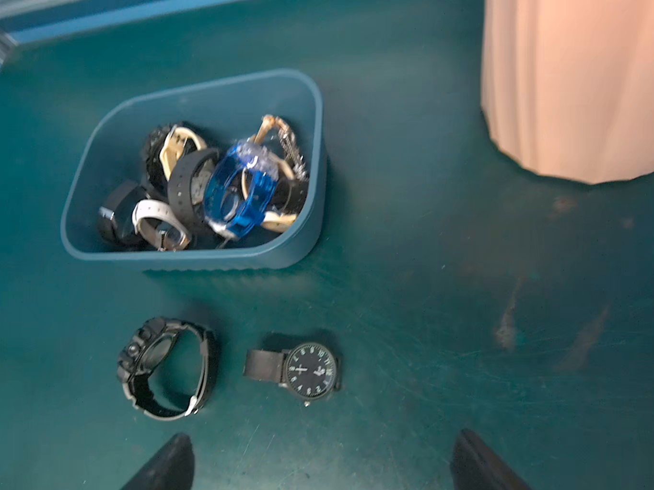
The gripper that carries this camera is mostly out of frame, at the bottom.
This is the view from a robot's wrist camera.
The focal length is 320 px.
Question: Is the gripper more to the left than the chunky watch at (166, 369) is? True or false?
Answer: false

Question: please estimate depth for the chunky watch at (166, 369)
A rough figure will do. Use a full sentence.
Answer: The distance from the camera to the chunky watch at (166, 369) is 29cm.

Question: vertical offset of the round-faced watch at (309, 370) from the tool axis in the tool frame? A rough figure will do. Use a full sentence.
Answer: For the arm to point straight at the round-faced watch at (309, 370), its up/down shift in the gripper's own frame is 8cm down.

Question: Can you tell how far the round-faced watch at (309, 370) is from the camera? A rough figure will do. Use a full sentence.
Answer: The distance from the camera to the round-faced watch at (309, 370) is 24cm.

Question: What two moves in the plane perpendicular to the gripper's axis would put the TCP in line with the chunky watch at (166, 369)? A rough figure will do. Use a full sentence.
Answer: The sideways and vertical offset from the gripper's axis to the chunky watch at (166, 369) is 14cm left and 11cm down.

